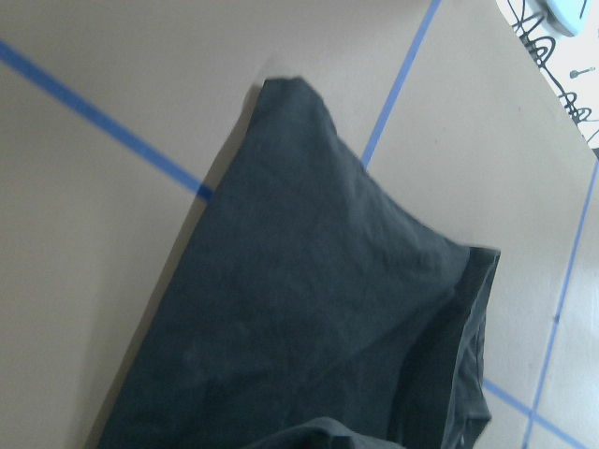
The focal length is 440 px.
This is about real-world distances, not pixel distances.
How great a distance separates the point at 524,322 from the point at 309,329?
1.079ft

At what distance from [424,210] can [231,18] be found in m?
0.247

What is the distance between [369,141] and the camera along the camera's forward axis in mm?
394

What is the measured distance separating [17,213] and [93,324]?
0.077 meters

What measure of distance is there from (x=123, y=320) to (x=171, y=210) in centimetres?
7.7

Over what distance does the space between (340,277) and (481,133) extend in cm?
26.5

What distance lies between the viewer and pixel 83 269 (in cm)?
26.1

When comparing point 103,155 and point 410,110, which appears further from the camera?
point 410,110

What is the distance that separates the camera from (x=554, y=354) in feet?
1.836

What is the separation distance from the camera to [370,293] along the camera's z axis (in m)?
0.373

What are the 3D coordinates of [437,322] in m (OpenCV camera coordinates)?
(0.132, 0.091, 0.418)

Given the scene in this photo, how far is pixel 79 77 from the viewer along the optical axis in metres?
0.264

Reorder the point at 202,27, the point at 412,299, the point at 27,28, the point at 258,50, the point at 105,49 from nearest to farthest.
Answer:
the point at 27,28
the point at 105,49
the point at 202,27
the point at 258,50
the point at 412,299

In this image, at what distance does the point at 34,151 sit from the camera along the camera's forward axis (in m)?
0.247

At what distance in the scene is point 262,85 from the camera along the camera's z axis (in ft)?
1.100

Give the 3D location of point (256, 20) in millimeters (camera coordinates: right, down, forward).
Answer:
(-33, -160, 336)

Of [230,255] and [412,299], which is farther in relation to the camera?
[412,299]

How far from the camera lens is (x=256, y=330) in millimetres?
313

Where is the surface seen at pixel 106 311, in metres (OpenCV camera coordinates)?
(-0.119, 0.052, 0.267)

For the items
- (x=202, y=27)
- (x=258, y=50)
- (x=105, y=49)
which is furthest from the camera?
(x=258, y=50)

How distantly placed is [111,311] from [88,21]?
180 millimetres

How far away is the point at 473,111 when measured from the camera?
1.589 ft
